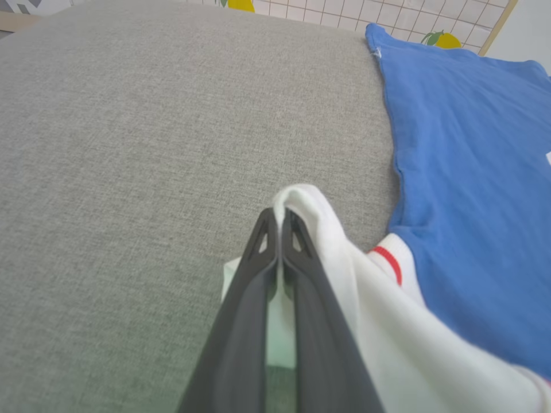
The point at x=63, y=311 is how far from the camera? [centimetres] Number only. Answer: 10.6
Camera-to-point at x=307, y=88 range? [centimetres] Number only. Answer: 20.9
How far are the point at x=257, y=71 and the point at x=19, y=382 from each other? [centimetres] Number only. Answer: 22.4
How far off is the point at x=307, y=88 from the point at x=324, y=224? [centimetres] Number only. Answer: 14.4
quick q: the point at x=324, y=224 under 20 cm from the cam? Answer: Yes
